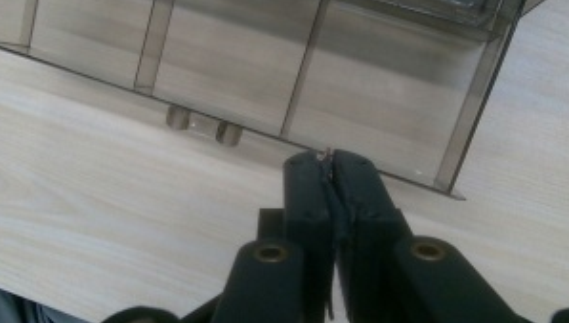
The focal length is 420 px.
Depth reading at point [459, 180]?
0.215 meters.
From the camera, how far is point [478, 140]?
0.211 meters.
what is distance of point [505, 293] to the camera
0.216 meters.
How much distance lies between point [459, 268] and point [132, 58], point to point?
0.218 meters.
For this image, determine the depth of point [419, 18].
0.211 meters.
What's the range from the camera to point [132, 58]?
0.236 meters.
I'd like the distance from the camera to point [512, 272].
0.214 meters.
